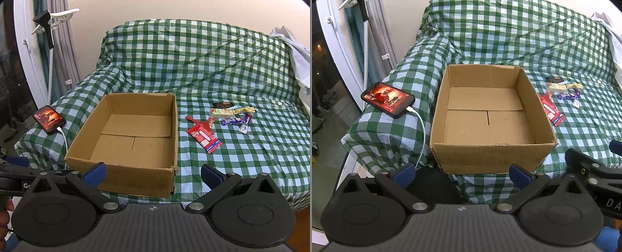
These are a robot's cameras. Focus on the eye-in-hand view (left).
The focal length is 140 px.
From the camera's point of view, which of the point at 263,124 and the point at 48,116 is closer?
the point at 48,116

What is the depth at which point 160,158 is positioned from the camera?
429 millimetres

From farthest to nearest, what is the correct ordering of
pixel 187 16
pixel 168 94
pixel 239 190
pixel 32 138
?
pixel 187 16
pixel 168 94
pixel 32 138
pixel 239 190

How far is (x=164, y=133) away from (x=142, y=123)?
10.2 cm

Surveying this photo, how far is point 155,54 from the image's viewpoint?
72.7cm

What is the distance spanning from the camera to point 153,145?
0.474 meters

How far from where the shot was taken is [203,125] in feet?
1.845

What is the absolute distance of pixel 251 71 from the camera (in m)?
0.658

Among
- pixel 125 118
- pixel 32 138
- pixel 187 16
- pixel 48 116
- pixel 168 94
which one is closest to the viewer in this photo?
pixel 32 138

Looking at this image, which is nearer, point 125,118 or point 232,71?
point 125,118

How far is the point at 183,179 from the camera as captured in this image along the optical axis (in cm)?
39.4

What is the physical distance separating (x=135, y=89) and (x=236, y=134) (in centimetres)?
58.8

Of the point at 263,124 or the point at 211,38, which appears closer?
the point at 263,124

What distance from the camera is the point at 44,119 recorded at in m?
0.368

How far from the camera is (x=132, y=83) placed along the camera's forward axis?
2.646 feet

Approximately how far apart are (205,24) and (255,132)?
620 mm

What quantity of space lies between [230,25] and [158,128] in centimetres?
73.5

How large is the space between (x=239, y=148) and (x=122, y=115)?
1.602ft

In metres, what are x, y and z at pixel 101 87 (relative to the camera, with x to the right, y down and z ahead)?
(-0.232, -0.188, 0.601)

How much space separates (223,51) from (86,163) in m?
0.820

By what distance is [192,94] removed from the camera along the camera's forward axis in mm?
762

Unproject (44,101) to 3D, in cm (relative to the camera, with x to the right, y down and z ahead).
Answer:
(-91.0, -23.3, 94.6)

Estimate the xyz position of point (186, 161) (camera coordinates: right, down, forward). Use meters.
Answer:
(0.103, 0.100, 0.447)
